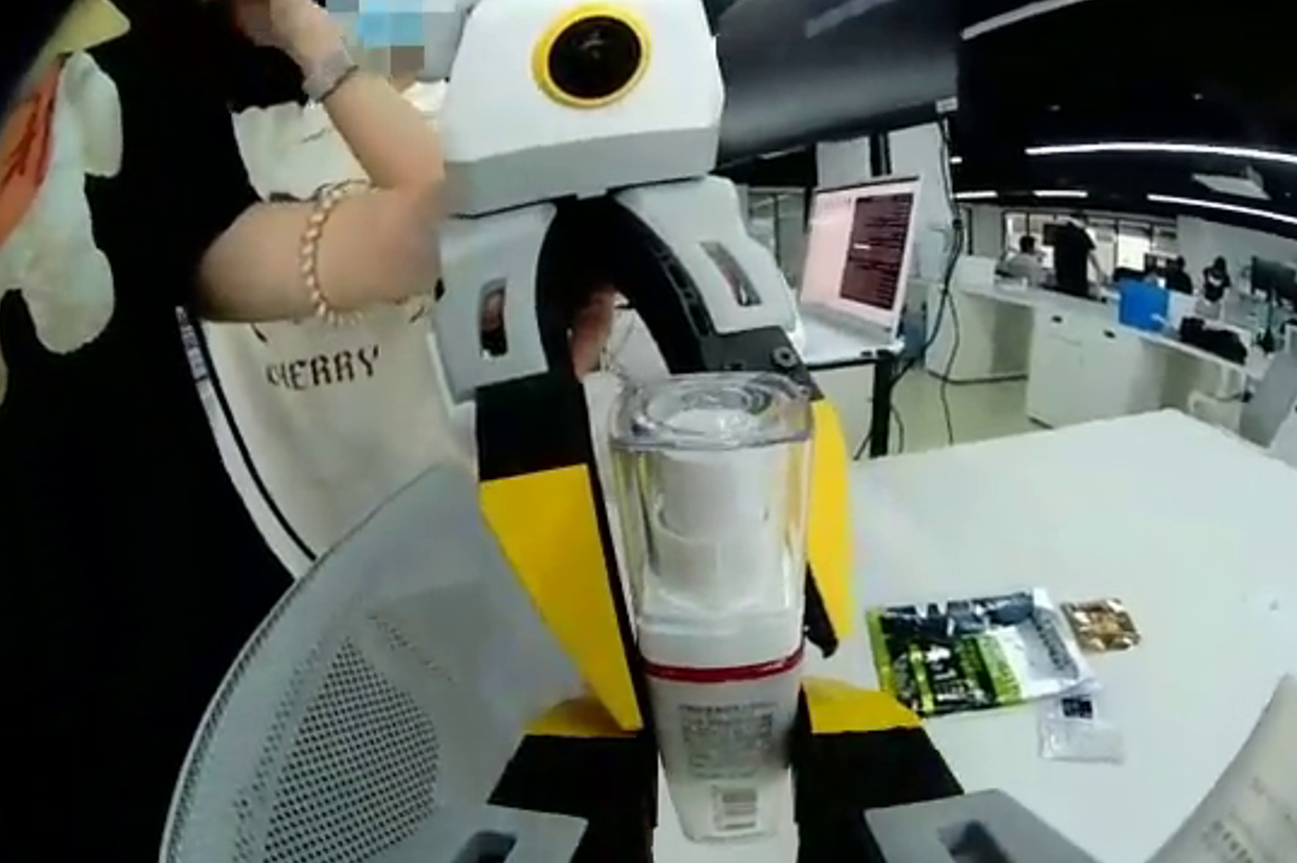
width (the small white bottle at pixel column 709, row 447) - 2.7 centimetres
